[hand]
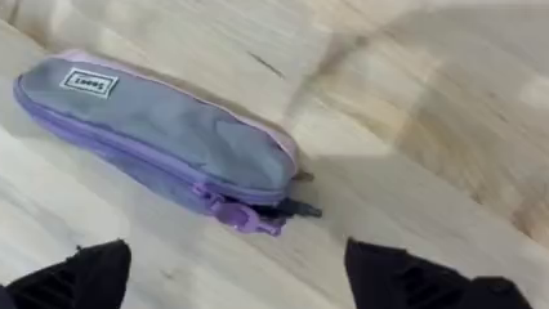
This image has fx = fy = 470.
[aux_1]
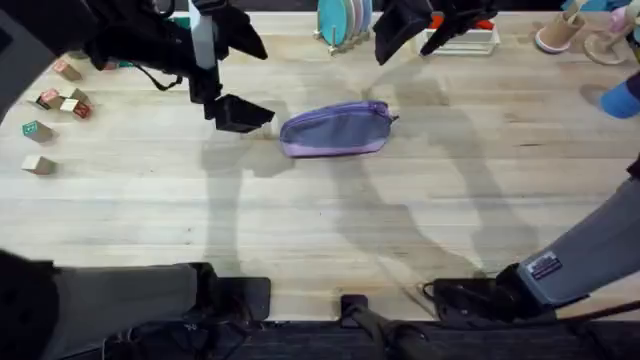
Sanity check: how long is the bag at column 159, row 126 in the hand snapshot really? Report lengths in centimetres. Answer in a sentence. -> It's about 21.8 cm long.
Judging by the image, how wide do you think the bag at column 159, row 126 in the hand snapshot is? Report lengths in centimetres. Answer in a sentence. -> My estimate is 7.8 cm.
